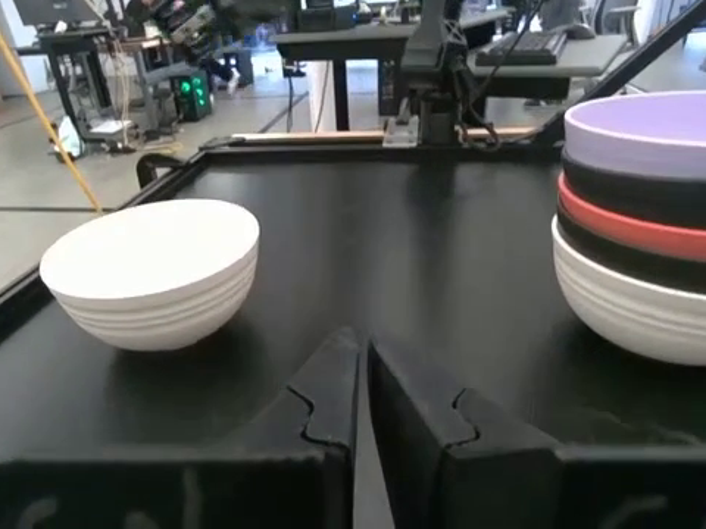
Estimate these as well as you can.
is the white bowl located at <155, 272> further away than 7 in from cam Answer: yes
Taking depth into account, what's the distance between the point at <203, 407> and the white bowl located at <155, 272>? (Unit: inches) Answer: 5.7 in
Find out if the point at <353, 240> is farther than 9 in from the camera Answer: yes
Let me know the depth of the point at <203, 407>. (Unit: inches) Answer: 11.6 in
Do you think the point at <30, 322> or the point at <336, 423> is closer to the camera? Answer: the point at <336, 423>
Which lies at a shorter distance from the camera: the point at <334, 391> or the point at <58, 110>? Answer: the point at <334, 391>
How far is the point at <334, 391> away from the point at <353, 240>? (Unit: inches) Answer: 16.5 in
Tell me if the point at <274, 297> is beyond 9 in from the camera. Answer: yes
